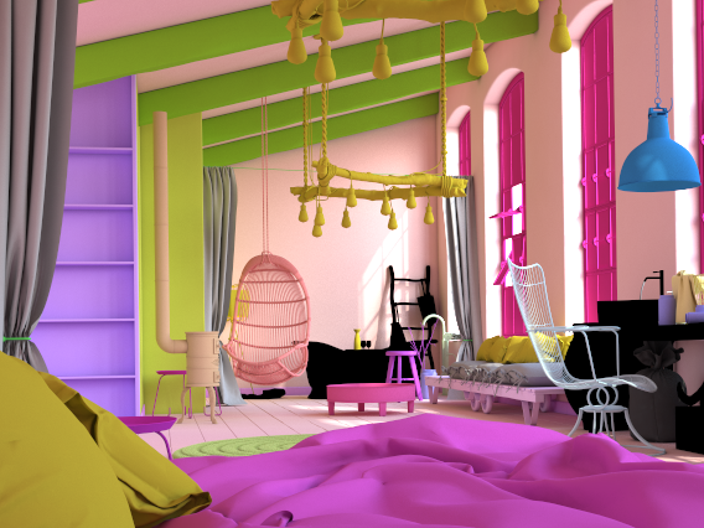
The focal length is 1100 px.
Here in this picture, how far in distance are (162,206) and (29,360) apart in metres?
5.48

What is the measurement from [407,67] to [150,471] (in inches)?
428

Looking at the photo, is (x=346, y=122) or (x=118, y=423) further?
(x=346, y=122)

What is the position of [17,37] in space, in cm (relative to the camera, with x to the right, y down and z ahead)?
(-138, -93, 467)

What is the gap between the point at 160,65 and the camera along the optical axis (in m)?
8.54

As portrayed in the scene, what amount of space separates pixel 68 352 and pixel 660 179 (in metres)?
5.09

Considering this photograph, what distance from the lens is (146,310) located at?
11329mm

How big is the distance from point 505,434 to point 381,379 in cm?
1040

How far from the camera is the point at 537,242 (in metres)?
11.2

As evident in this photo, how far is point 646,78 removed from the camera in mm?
8725

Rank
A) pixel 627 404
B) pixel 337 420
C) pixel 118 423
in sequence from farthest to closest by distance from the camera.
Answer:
1. pixel 337 420
2. pixel 627 404
3. pixel 118 423

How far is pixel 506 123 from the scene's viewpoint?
1297 centimetres

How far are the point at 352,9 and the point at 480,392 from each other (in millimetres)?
5423

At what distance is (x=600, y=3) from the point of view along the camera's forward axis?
9.88 metres

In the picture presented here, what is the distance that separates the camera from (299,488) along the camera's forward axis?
100 inches

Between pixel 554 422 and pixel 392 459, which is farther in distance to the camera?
pixel 554 422

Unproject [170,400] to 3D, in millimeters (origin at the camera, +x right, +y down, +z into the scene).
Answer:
(-1864, 1410, 11300)

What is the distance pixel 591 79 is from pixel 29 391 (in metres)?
9.25

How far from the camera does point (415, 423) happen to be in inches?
126

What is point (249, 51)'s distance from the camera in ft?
33.0

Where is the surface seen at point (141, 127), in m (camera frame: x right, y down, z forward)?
(-2.15, -1.39, 11.45)

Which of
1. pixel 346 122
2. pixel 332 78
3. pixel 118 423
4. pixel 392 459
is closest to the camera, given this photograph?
pixel 118 423

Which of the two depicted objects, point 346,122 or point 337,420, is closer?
point 337,420
